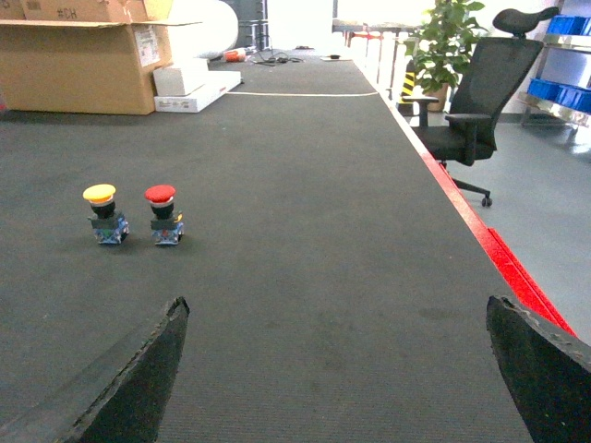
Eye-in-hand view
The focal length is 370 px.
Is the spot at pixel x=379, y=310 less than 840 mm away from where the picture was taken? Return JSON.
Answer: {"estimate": true}
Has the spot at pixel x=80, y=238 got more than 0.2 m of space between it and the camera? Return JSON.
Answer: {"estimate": true}
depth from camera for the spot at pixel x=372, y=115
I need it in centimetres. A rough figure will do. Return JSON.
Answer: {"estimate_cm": 114}
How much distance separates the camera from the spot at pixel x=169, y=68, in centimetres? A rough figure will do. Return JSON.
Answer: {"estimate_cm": 110}
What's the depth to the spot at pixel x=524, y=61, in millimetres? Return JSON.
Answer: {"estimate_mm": 1900}
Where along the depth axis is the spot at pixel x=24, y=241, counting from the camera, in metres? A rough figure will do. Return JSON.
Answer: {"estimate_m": 0.52}
